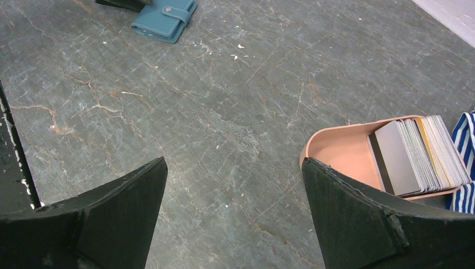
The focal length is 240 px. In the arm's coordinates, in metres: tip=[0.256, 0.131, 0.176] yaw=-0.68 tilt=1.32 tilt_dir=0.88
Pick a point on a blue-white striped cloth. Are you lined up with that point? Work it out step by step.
Blue-white striped cloth: pixel (464, 130)
Where the gripper would land if it went straight down: (228, 205)
Gap right in the picture ≈ 0.327 m
Gap up in the picture ≈ 0.098 m
Picture right, in the arm's axes = (cos(yaw), sin(yaw)) = (cos(-0.68), sin(-0.68)) = (0.778, -0.629)
Picture up, in the arm's axes = (-sin(yaw), cos(yaw)) = (0.629, 0.778)
Move = gap right * picture right + gap up * picture up = 0.327 * (0.778, -0.629) + 0.098 * (0.629, 0.778) = (0.316, -0.129) m
New position = tip + move = (0.256, 0.131) + (0.316, -0.129) = (0.572, 0.002) m
Length of the move = sqrt(0.316^2 + (-0.129)^2) = 0.341 m
Lined up (within 0.02 m)? 0.341 >= 0.02, so no
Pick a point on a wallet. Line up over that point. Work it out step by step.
Wallet: pixel (161, 22)
Where the gripper would land if it went straight down: (228, 205)
Gap right in the picture ≈ -0.116 m
Gap up in the picture ≈ 0.290 m
Picture right, in the arm's axes = (cos(yaw), sin(yaw)) = (cos(-0.68), sin(-0.68)) = (0.778, -0.629)
Picture up, in the arm's axes = (-sin(yaw), cos(yaw)) = (0.629, 0.778)
Move = gap right * picture right + gap up * picture up = -0.116 * (0.778, -0.629) + 0.290 * (0.629, 0.778) = (0.092, 0.299) m
New position = tip + move = (0.256, 0.131) + (0.092, 0.299) = (0.348, 0.430) m
Length of the move = sqrt(0.092^2 + 0.299^2) = 0.313 m
Already lined up (within 0.02 m)? 0.313 >= 0.02, so no
